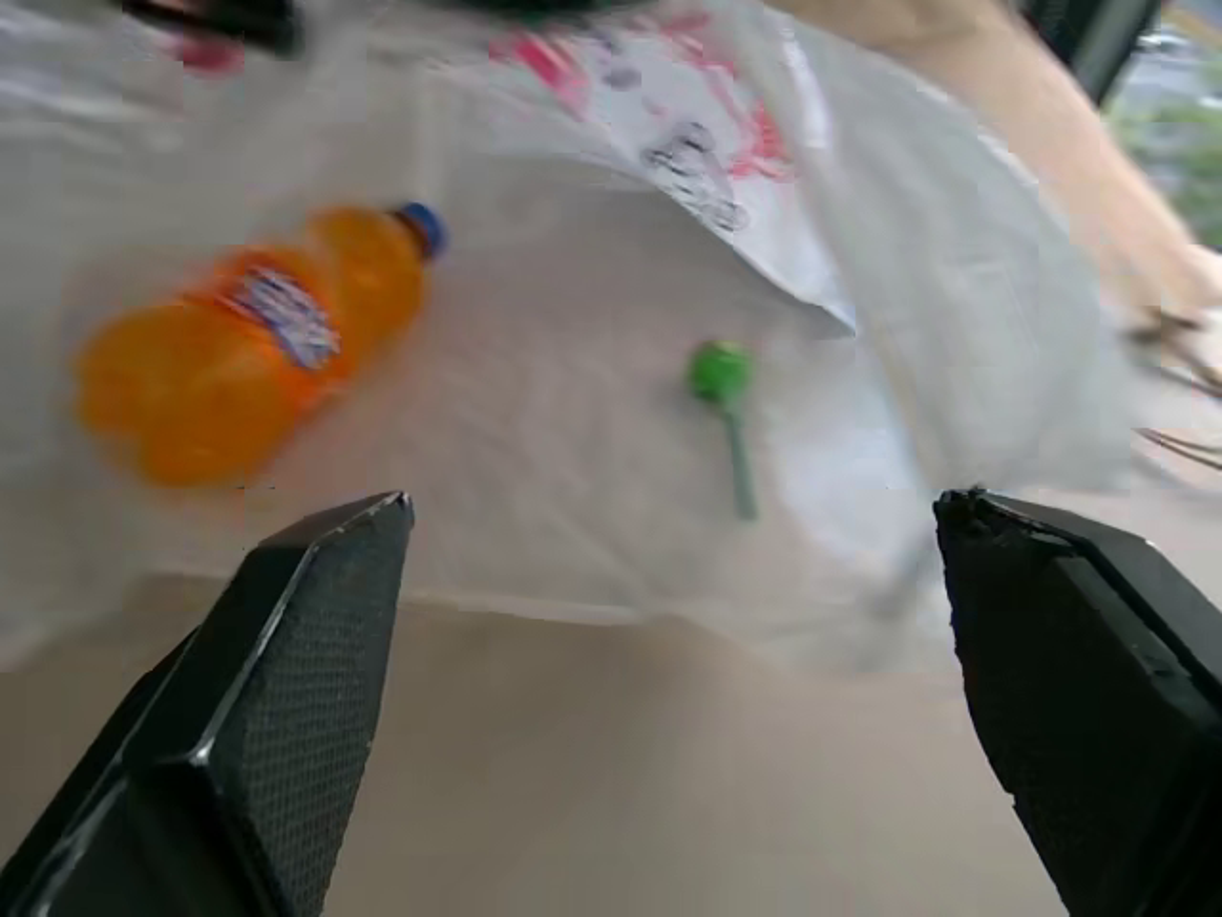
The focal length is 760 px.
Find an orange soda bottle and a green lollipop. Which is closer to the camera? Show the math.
Orange soda bottle: pixel (251, 352), depth ≈ 22.7 cm
Green lollipop: pixel (718, 377), depth ≈ 27.4 cm
Compare the depths: 22.7 < 27.4
Closer to the camera: orange soda bottle
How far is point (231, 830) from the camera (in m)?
0.06
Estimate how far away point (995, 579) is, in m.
0.08
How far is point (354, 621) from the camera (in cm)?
8.0
